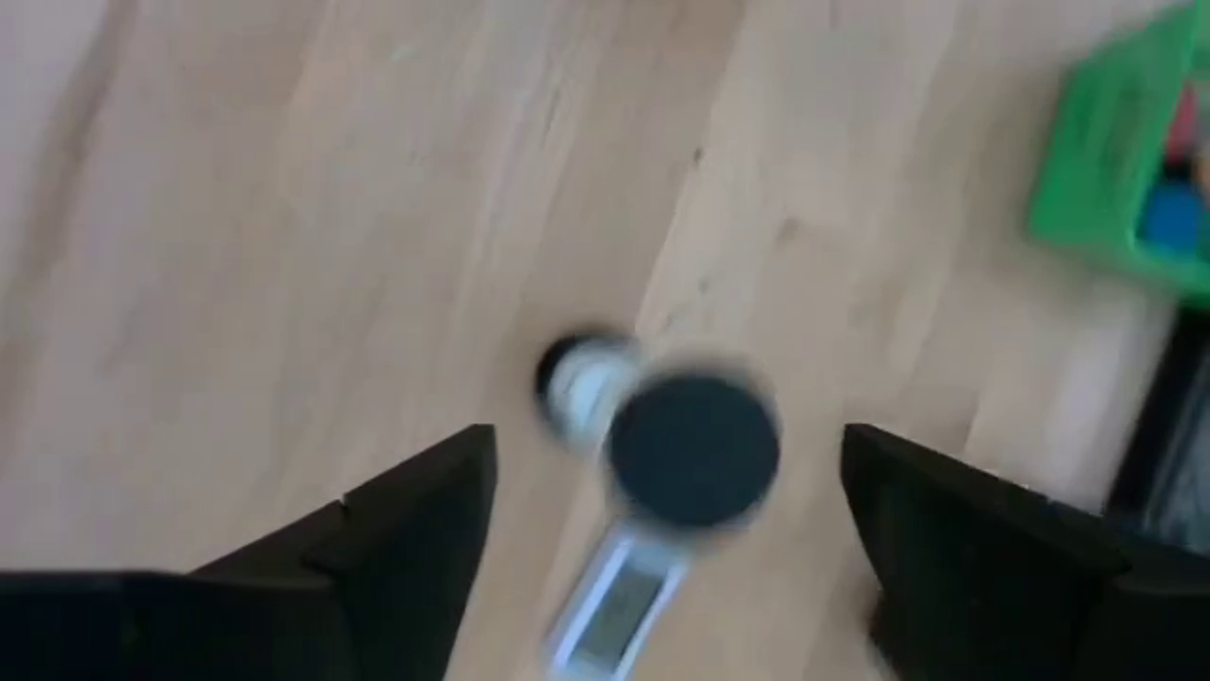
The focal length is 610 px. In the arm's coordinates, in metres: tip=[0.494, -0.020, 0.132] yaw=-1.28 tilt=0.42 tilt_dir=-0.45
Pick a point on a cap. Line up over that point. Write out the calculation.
Cap: at (694, 449)
Going straight down, the gripper lands at: (535, 373)
Offset right in the image ≈ 0.021 m
Offset up in the image ≈ -0.009 m
Image right, in the arm's axes = (cos(yaw), sin(yaw)) = (cos(-1.28), sin(-1.28)) = (0.287, -0.958)
Image up, in the arm's axes = (-sin(yaw), cos(yaw)) = (0.958, 0.287)
Move = offset right × image right + offset up × image up = 0.021 × (0.287, -0.958) + (-0.009) × (0.958, 0.287) = (-0.003, -0.023) m
Goal = tip + move = (0.494, -0.020) + (-0.003, -0.023) = (0.491, -0.043) m
Length of the move = √((-0.003)² + (-0.023)²) = 0.023 m
Lined up already (within 0.02 m)? 0.023 ≥ 0.02, so no
